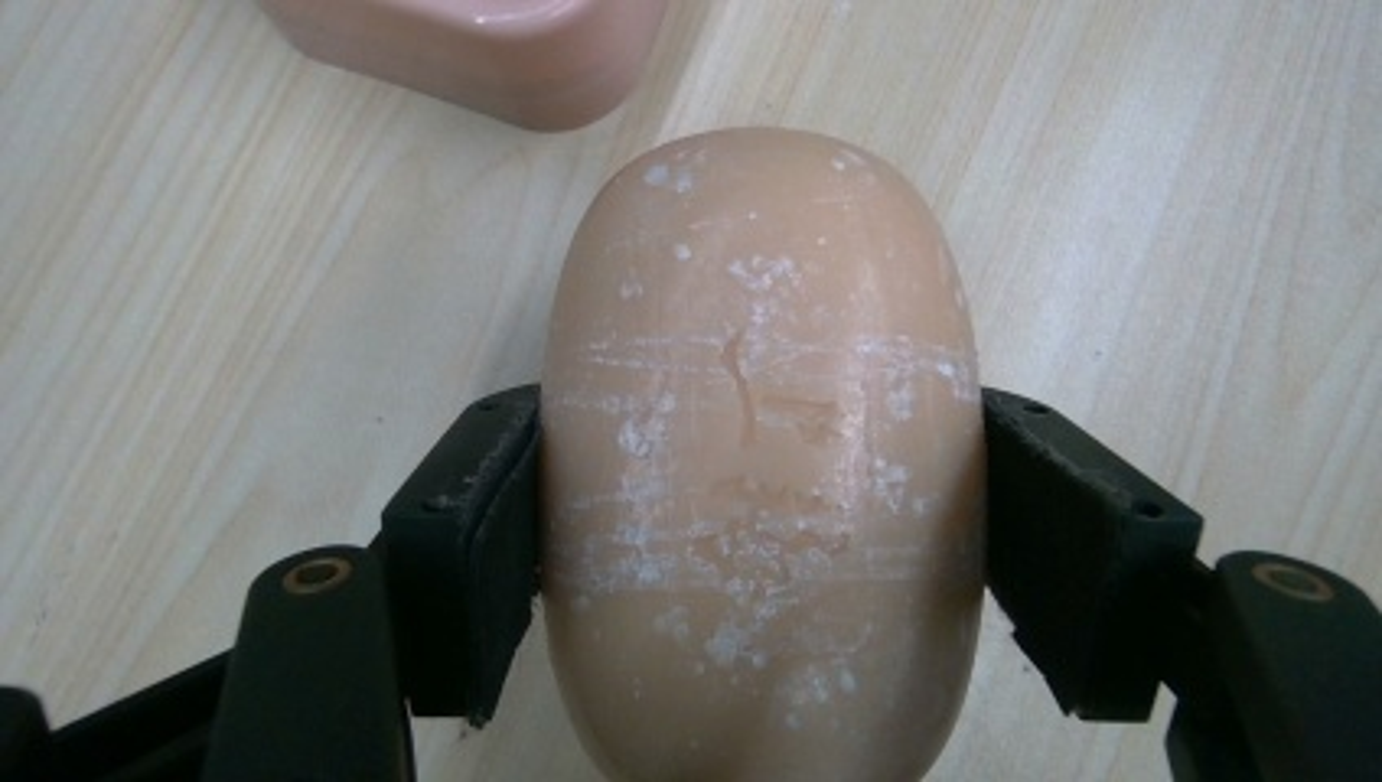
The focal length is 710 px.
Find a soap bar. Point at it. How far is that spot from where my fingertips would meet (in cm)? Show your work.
Where the fingertips would meet: pixel (751, 438), depth ≈ 11.4 cm
Soap bar: pixel (764, 421), depth ≈ 7.4 cm
Forward = object depth − fingertip depth = 7.4 − 11.4 = -4.0 cm
Right of the fingertips ≈ -0.2 cm
Down from the fingertips ≈ -0.4 cm
Straight-line distance = √(forward² + right² + down²) = √((-4.0)² + (-0.2)² + (-0.4)²) = 4.0 cm
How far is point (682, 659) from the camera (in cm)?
7.2
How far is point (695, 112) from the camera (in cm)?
15.2
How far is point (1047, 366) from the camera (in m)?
0.145
